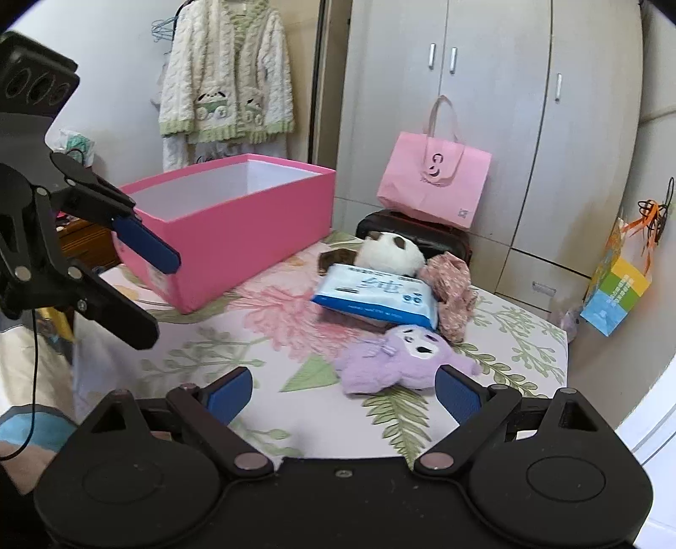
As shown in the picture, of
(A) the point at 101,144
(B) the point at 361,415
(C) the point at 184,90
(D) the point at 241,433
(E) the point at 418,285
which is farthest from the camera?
(A) the point at 101,144

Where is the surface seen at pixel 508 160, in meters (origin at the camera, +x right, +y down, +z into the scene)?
(0.527, -0.439, 0.837)

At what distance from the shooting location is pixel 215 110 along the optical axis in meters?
0.902

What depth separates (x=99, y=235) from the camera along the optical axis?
966mm

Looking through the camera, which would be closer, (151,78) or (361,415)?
(361,415)

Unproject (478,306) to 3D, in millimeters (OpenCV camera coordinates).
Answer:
(174, 11, 380)

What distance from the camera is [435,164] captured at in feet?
2.860

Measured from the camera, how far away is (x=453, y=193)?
33.67 inches

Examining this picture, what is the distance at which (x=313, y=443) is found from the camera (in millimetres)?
210

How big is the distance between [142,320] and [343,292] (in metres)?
0.199

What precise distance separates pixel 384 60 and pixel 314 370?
1058 millimetres

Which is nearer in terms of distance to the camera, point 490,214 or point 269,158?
point 269,158

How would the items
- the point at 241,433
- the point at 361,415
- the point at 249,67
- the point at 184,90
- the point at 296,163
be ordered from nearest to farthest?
the point at 241,433, the point at 361,415, the point at 296,163, the point at 184,90, the point at 249,67

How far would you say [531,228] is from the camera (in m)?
0.902

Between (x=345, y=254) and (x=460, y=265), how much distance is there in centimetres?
15.4

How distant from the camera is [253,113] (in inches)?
40.66

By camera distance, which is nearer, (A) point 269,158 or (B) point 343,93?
(A) point 269,158

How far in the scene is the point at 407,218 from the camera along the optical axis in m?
0.988

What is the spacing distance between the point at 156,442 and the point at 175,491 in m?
0.017

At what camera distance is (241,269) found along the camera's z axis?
14.11 inches

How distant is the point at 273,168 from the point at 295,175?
0.167 ft

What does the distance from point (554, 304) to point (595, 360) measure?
370 millimetres

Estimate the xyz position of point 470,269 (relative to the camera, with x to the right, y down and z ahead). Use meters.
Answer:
(0.464, -0.104, 1.080)
